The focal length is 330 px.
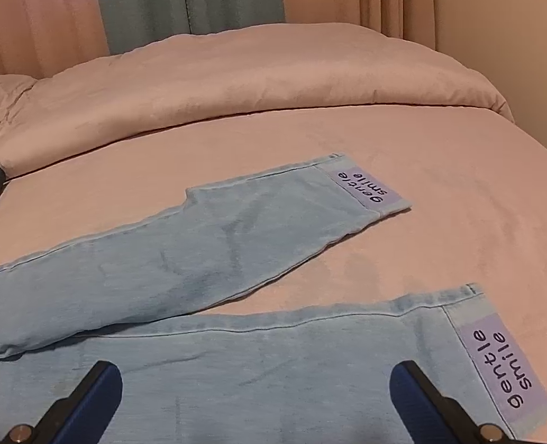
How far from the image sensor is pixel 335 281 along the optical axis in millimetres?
264

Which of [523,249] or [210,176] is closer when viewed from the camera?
[523,249]

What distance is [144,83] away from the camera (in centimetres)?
61.8

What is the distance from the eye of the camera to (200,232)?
324 mm

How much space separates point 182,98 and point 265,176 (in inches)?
10.83

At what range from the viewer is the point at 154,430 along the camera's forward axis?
0.174 metres

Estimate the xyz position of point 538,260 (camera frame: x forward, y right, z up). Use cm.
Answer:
(25.2, 27.6, -2.6)

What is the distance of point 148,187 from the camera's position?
1.364 feet

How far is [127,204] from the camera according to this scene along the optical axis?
389 mm

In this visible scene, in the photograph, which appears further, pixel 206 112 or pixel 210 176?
pixel 206 112

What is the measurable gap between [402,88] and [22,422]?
738 mm

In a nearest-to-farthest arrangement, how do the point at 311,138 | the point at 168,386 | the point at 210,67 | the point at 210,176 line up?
the point at 168,386 < the point at 210,176 < the point at 311,138 < the point at 210,67

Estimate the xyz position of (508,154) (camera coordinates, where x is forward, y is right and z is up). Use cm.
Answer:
(42.5, 38.5, 12.9)

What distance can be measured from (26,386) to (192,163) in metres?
0.353

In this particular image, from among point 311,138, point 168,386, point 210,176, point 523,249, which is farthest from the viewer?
point 311,138

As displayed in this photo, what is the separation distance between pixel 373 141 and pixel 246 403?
396 mm

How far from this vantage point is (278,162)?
0.428 m

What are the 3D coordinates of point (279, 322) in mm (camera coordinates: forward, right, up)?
(238, 5, -76)

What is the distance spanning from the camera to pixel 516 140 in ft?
1.537

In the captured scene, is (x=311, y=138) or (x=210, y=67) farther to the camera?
(x=210, y=67)

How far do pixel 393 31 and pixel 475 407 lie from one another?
4.470ft

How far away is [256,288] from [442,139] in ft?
1.299

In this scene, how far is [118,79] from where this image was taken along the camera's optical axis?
2.500 ft
